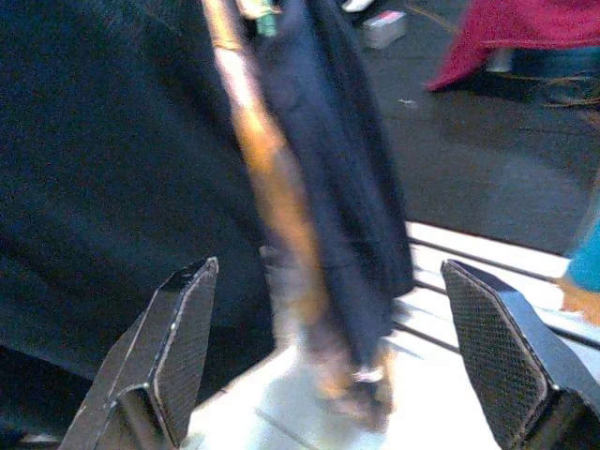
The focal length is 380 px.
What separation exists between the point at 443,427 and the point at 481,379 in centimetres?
81.1

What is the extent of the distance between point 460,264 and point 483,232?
968 mm

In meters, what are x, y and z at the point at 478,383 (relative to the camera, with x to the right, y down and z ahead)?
(0.044, 0.040, 0.094)

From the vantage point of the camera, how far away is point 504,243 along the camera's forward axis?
950 mm

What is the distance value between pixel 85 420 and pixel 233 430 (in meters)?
0.918

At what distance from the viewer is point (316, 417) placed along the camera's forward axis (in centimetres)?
83.6

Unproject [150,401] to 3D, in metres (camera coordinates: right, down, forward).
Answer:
(-0.026, 0.031, 0.066)

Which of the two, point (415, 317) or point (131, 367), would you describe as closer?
point (131, 367)

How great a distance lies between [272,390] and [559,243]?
0.761 metres

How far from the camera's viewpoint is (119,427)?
6.3cm

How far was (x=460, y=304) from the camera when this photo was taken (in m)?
0.102

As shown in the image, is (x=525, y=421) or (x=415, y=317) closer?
(x=525, y=421)

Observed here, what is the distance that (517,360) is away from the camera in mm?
75

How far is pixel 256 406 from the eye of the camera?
87.9 centimetres

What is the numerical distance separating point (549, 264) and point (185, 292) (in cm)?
100.0

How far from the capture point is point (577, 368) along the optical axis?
0.067 metres

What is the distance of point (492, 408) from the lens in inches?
3.36

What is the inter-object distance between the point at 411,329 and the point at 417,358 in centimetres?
6.7

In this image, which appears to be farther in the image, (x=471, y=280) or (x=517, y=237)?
(x=517, y=237)

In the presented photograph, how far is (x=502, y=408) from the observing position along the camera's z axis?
80 mm

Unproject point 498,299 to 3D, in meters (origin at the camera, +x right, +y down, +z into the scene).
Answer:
(0.043, 0.017, 0.082)
